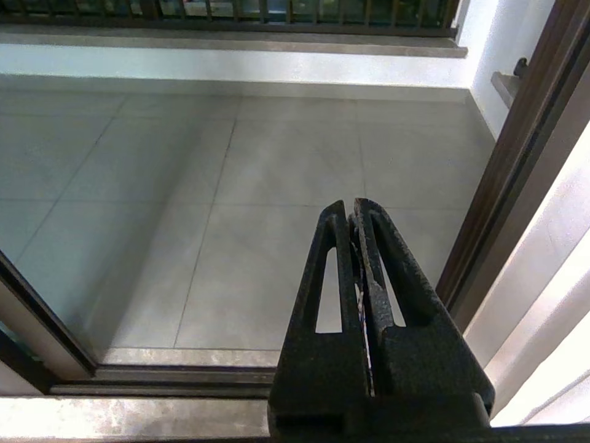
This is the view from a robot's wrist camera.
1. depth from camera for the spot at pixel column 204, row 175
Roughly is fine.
5 ft.
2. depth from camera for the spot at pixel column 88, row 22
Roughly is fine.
7 ft.
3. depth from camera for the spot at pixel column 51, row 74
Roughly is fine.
7 ft.
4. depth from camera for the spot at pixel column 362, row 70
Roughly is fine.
6 ft.
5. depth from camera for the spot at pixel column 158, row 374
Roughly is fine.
4 ft.
